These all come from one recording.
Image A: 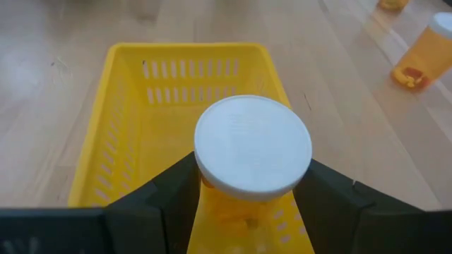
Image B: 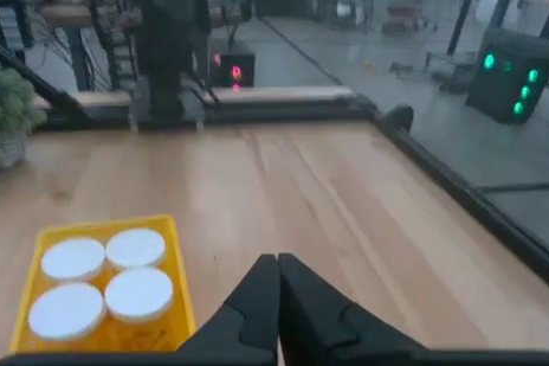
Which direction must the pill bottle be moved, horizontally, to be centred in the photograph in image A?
left
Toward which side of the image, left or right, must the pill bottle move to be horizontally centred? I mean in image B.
right
